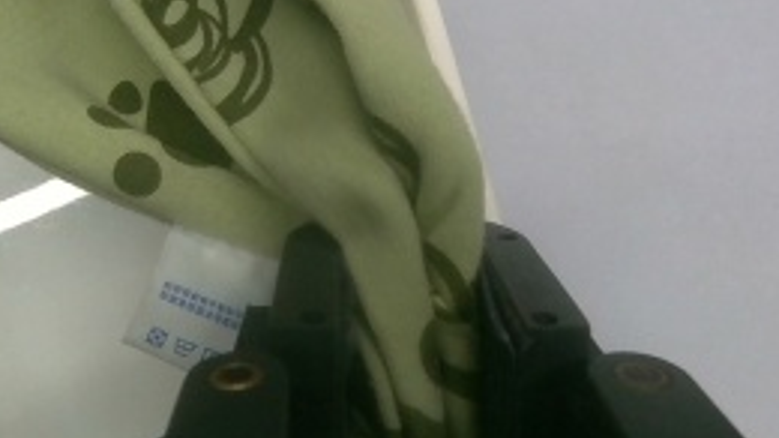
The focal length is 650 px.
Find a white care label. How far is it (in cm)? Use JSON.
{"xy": [199, 316], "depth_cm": 12.4}
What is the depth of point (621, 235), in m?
0.252
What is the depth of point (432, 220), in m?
0.089
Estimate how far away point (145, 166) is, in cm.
11.7
